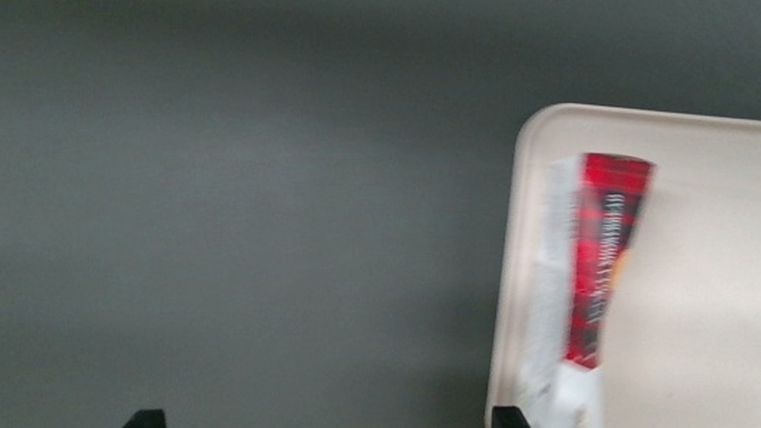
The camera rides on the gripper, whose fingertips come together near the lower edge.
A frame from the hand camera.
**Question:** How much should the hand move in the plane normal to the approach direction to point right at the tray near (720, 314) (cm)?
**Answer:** 27 cm to the right, 5 cm down

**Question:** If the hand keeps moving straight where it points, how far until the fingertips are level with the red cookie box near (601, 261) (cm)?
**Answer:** around 15 cm

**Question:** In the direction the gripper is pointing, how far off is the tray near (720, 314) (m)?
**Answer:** around 0.23 m

